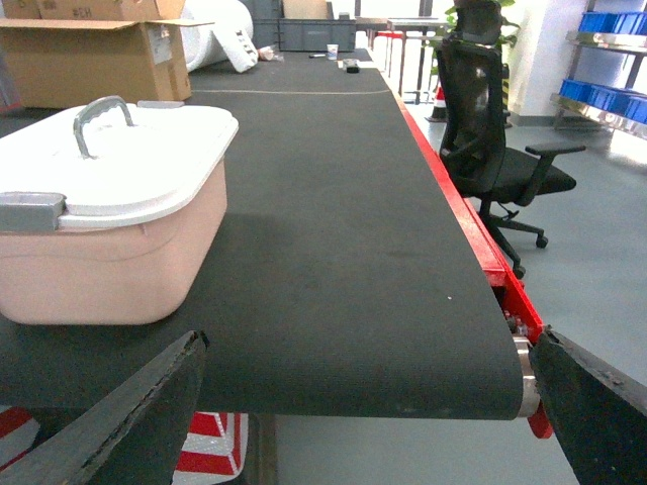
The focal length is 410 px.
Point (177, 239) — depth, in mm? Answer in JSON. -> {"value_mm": 398}
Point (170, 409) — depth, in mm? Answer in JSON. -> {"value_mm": 85}
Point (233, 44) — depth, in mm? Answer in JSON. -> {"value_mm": 1937}
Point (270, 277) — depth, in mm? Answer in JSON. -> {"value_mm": 502}
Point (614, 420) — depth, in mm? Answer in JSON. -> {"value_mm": 73}
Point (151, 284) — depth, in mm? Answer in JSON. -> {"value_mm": 383}
